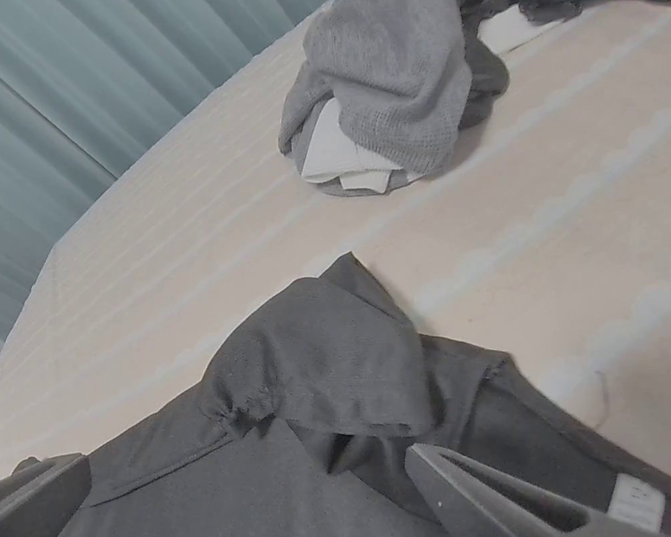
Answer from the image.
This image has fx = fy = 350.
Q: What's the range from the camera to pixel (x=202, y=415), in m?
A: Roughly 0.220 m from the viewpoint.
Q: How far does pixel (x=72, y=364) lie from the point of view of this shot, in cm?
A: 38.5 cm, roughly.
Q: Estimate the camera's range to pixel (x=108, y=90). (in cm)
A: Pixel (x=108, y=90) sits about 108.1 cm away.
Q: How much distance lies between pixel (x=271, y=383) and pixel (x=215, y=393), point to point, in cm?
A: roughly 4.2 cm
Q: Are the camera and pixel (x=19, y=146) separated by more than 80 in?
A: No
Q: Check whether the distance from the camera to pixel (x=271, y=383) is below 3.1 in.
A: No
